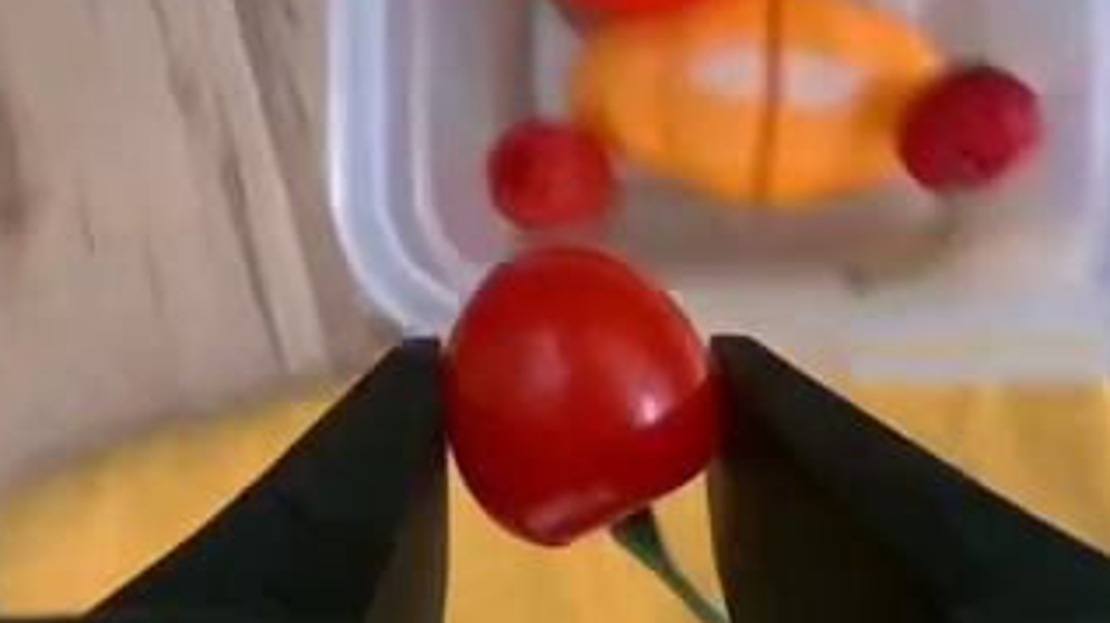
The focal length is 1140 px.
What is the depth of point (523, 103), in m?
0.245
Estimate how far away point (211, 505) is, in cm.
23.4
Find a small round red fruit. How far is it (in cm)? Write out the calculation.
Position in the image: (975, 110)
Opposite edges: (919, 179), (1018, 80)
Apparent size = sqrt((1018 - 919)**2 + (179 - 80)**2) = 140 px
Actual size ~ 2.3 cm
Distance = focal length * actual size / apparent size = 1140 * 2.3 / 140 = 18.7 cm
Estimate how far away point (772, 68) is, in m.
0.201
